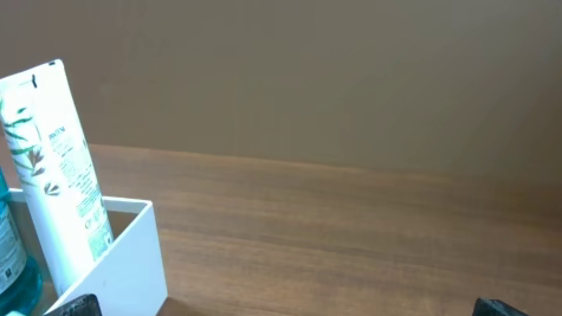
The spot at (479, 215) appears at a camera distance of 47.8 cm.
The z-distance from the camera to the spot at (411, 130) is 56.4 cm.
The extra depth of the spot at (307, 120) over the spot at (198, 269) is 20.6 cm.
From the camera's viewpoint, the closer of the spot at (475, 251) and the spot at (535, 102) is the spot at (475, 251).
Straight-line distance, the spot at (479, 215) to the spot at (535, 102): 17.8 cm.
The vector from the spot at (256, 285) to the spot at (475, 251) has a length of 24.4 cm.
Along the camera's viewing axis, the spot at (256, 285) is 36.7 cm out.
The direct distance between the spot at (411, 130) and the spot at (307, 120) works out to 15.7 cm.
